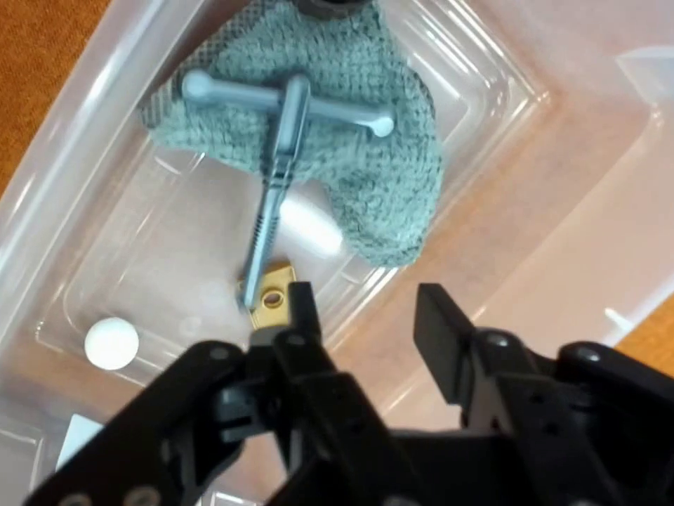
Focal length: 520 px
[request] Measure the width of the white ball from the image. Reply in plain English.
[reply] The white ball is approximately 3.7 cm in width.
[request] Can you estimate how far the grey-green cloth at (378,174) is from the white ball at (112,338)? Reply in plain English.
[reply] The vector from the white ball at (112,338) to the grey-green cloth at (378,174) has a length of 22.1 cm.
